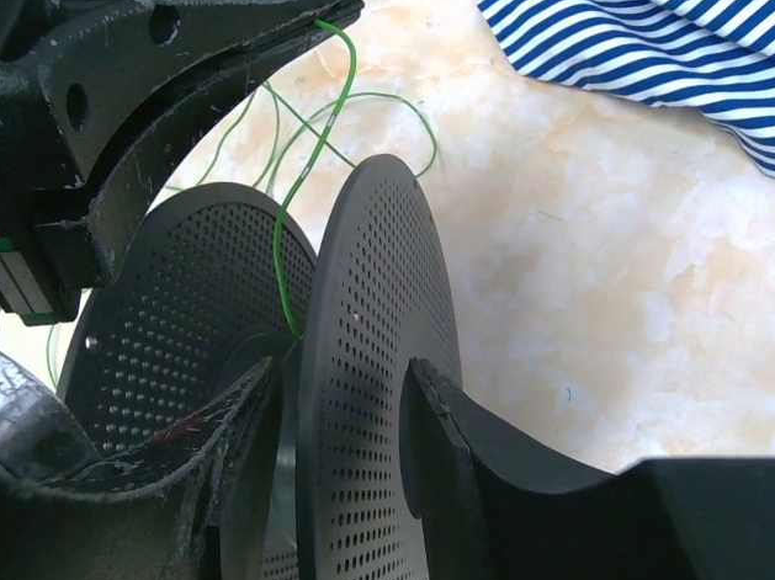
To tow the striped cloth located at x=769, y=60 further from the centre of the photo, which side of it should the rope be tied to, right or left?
right
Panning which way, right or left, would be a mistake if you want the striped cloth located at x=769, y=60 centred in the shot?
left
